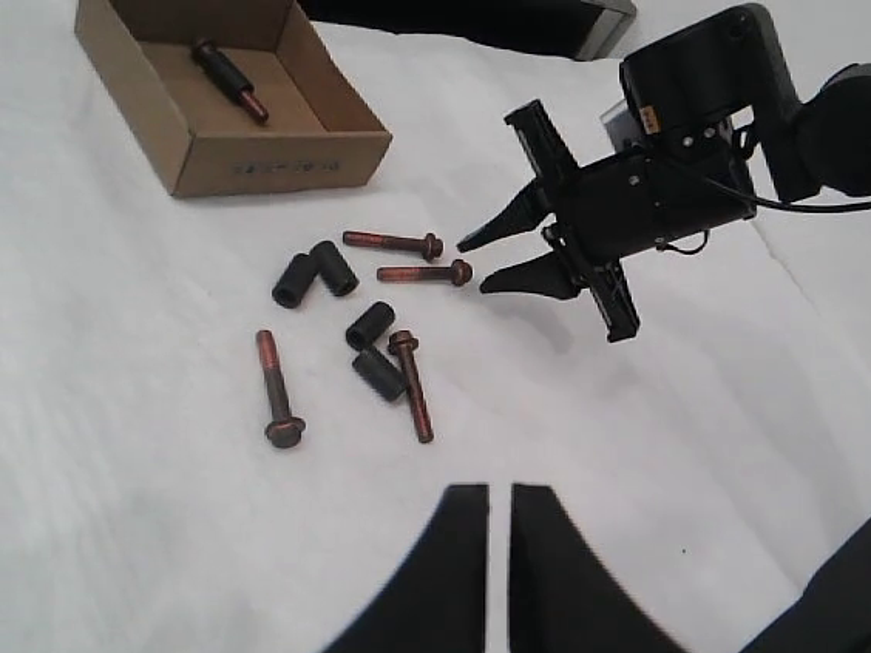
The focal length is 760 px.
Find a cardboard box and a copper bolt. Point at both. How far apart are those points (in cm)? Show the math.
Cardboard box: at (325, 139), depth ~ 48.5 cm
Copper bolt: at (403, 343), depth ~ 47.7 cm
Gap across the image ~ 13.9 cm
Depth gap = 48.5 - 47.7 = 0.8 cm
Distance = sqrt(gap across the image**2 + depth gap**2) = sqrt(13.9**2 + 0.8**2) = 13.9 cm
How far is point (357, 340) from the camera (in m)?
0.47
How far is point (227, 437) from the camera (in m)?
0.39
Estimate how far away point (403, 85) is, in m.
0.67
